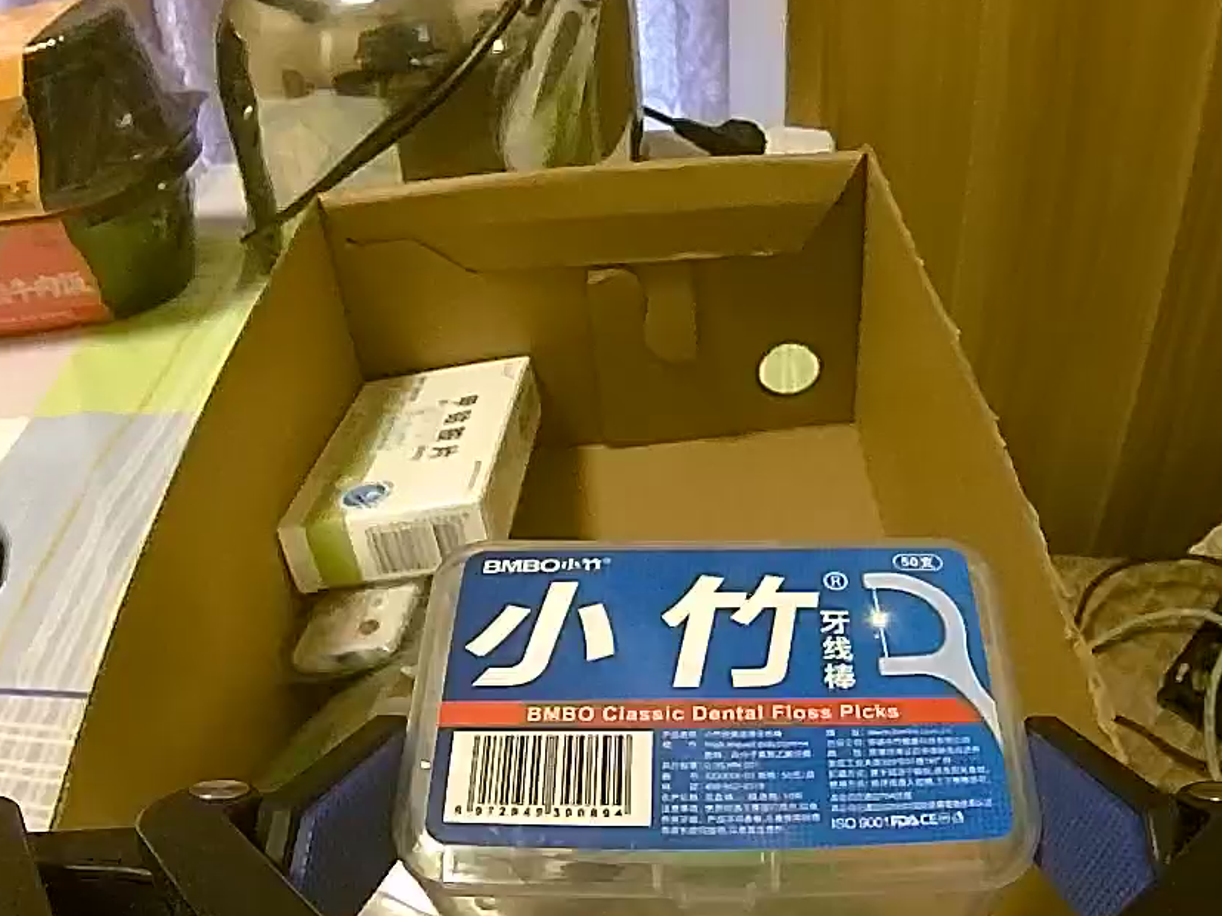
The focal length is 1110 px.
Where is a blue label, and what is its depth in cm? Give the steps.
Position in the image: (665, 696)
Endpoints: (441, 698), (995, 700)
Span in the image = sqrt((995 - 441)**2 + (700 - 698)**2) = 554 px
True span ~ 6.4 cm
Distance = focal length * true span / span in the image = 1110 * 6.4 / 554 = 12.8 cm
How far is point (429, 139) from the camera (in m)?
0.474
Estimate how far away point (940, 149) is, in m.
0.731
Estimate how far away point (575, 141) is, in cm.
48.5
